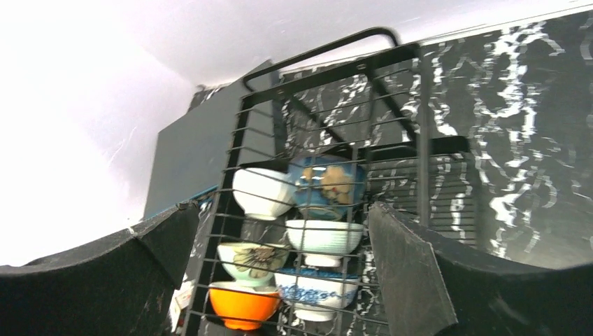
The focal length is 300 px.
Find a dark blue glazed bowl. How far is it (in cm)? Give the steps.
Location: (326, 178)
Edges: (296, 187), (364, 187)
Span in pixels = 364 - 296 = 68 px
Real span: about 9.6 cm
Depth = focal length * real span / span in pixels = 300 * 9.6 / 68 = 42.4 cm
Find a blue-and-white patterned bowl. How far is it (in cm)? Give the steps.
Location: (332, 294)
Edges: (279, 290), (352, 300)
Span in pixels = sqrt((352 - 279)^2 + (300 - 290)^2) = 74 px
Real span: about 9.3 cm
Depth = focal length * real span / span in pixels = 300 * 9.3 / 74 = 37.7 cm
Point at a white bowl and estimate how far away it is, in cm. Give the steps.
Location: (328, 241)
Edges: (289, 241), (356, 246)
Span in pixels = sqrt((356 - 289)^2 + (246 - 241)^2) = 67 px
Real span: about 9.2 cm
Depth = focal length * real span / span in pixels = 300 * 9.2 / 67 = 41.2 cm
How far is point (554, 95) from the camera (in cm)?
39.3
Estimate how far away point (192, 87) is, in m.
1.014
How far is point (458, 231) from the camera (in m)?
0.398
